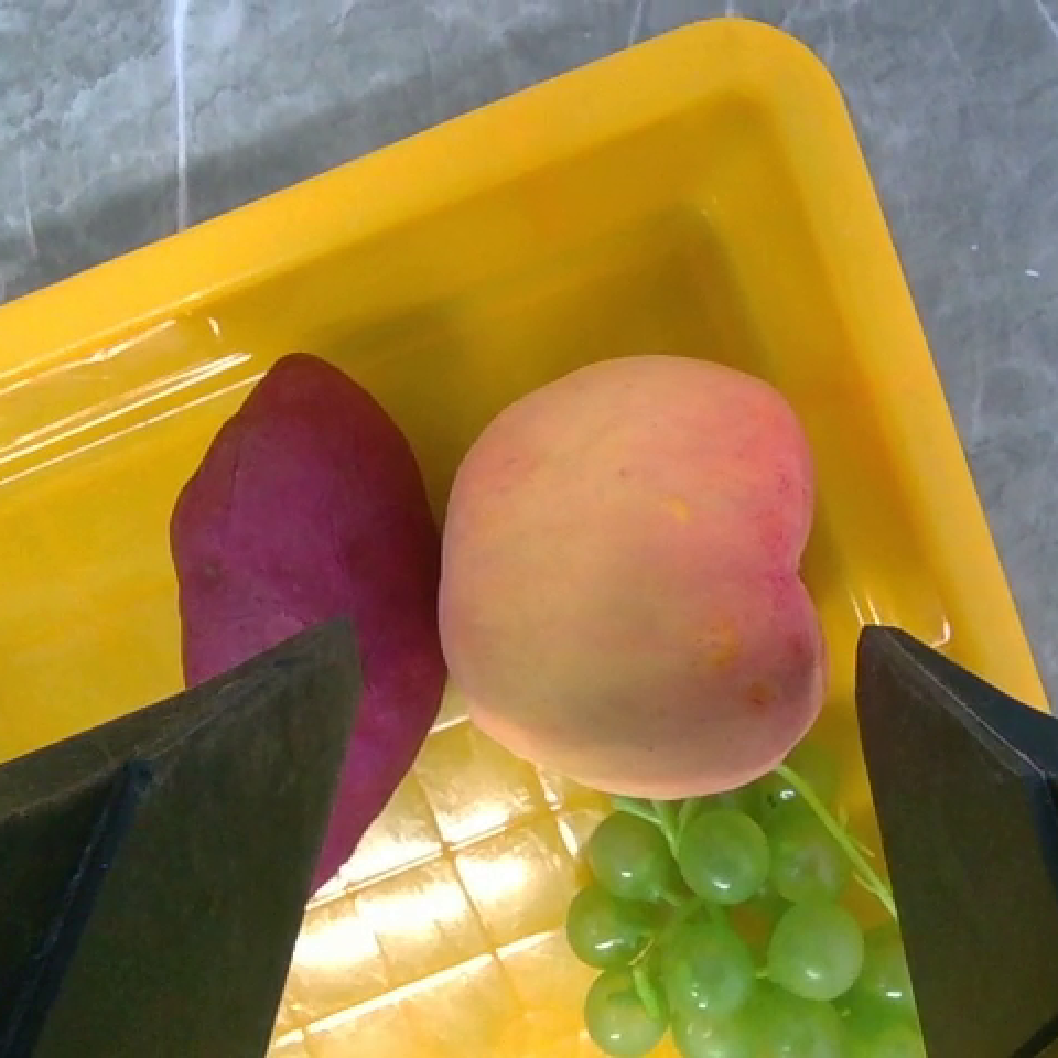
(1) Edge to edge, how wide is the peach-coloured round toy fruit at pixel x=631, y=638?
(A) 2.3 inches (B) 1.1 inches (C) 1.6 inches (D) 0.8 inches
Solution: (A) 2.3 inches
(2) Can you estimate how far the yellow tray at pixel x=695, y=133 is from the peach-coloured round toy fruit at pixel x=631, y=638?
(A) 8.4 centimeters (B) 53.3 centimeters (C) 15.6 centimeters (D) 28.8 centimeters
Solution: (A) 8.4 centimeters
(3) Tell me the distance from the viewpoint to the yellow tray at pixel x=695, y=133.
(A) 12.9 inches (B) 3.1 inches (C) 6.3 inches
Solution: (C) 6.3 inches
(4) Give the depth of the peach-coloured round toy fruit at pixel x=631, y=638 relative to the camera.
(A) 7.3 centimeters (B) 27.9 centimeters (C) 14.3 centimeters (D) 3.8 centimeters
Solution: (C) 14.3 centimeters
